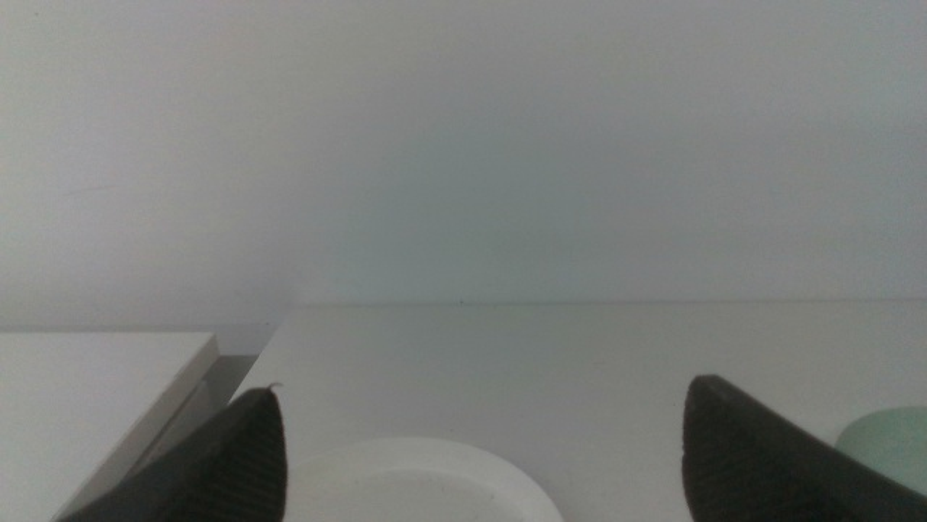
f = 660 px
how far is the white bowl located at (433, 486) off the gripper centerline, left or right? left by 2.2 centimeters
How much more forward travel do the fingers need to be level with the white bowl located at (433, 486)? approx. 23.2 centimeters
